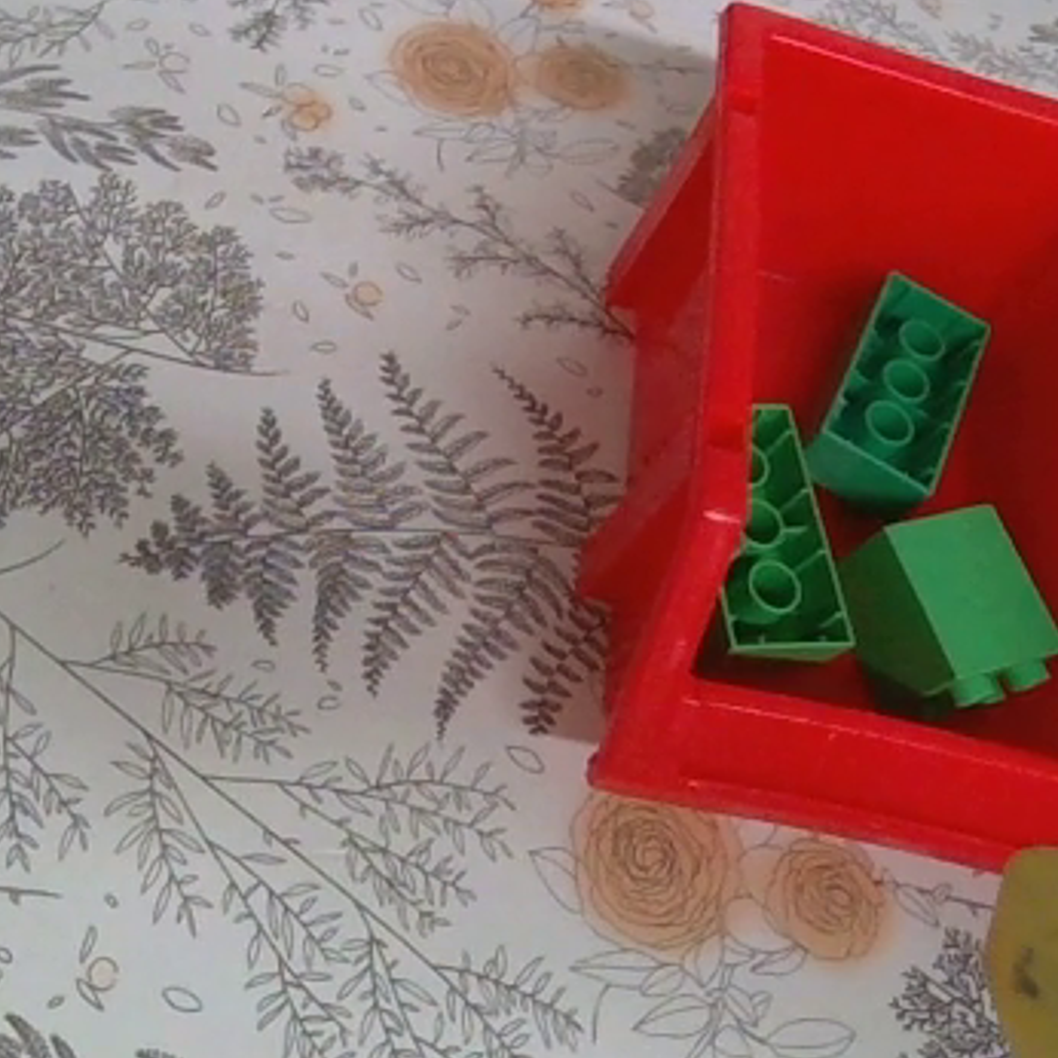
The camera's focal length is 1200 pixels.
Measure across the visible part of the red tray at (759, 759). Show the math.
True span ≈ 18.2 cm
Edges: (943, 856), (1031, 96)
Span in the image = √((1031 − 943)² + (856 − 96)²) = 765 px
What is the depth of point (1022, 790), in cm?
24.5
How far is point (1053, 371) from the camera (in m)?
0.304
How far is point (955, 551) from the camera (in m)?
0.278
